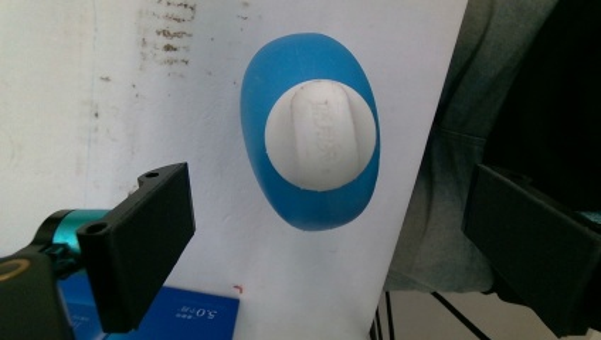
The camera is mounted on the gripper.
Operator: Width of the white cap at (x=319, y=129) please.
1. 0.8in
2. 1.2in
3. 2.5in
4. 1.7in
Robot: 2
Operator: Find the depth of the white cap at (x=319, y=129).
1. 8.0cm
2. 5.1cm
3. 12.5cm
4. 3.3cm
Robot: 1
